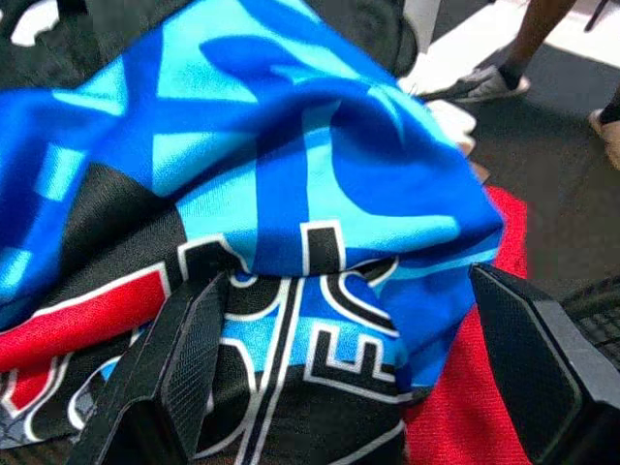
[request] How far is the spot at pixel (207, 267) located from the spot at pixel (400, 353) (cm)?
[reply] Roughly 6.0 centimetres in a straight line.
[request] how far is the spot at pixel (104, 201) from the spot at pixel (126, 357) in real life
Measure in cm.
[reply] 4.1 centimetres or so.
[request] camera to the spot at pixel (104, 201) distance pls
Measure in cm.
[reply] That's 9.6 centimetres.
[request] How far away does the spot at pixel (24, 225) sit from the point where this was shot (cm)?
[reply] Looks like 9.6 centimetres.
[request] Please give distance of the spot at pixel (24, 225) from the spot at pixel (142, 231). Measure in cm.
[reply] About 2.7 centimetres.
[request] Give the depth of the spot at pixel (142, 231) relative to the camera. Measure in cm.
[reply] About 10.0 centimetres.
[request] From where this photo was taken, how far away is the spot at pixel (400, 353) (cm)?
[reply] The camera is 11.4 centimetres from the spot at pixel (400, 353).
